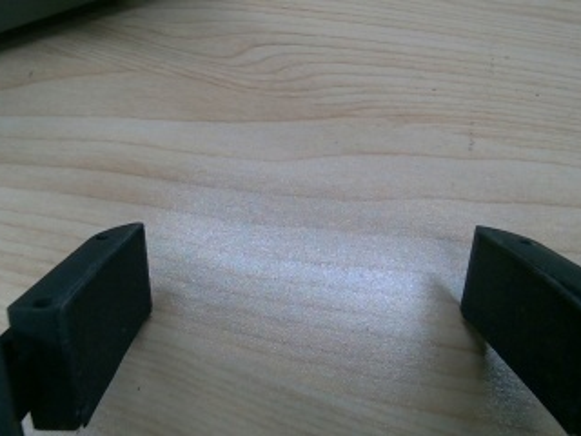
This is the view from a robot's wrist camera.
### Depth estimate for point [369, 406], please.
0.057 m

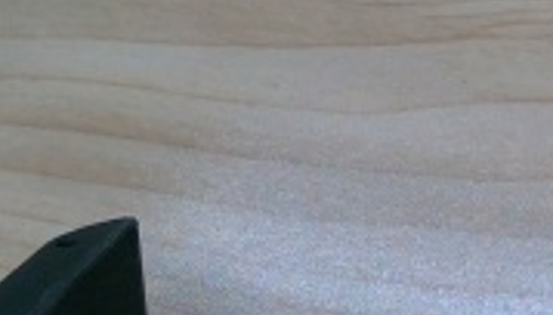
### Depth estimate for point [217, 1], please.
0.089 m

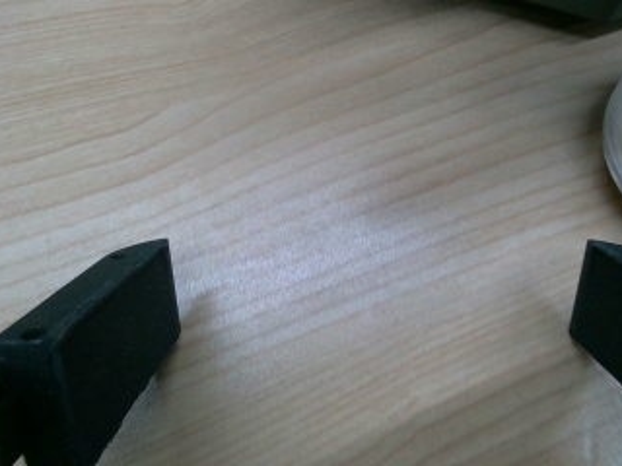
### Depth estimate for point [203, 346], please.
0.121 m

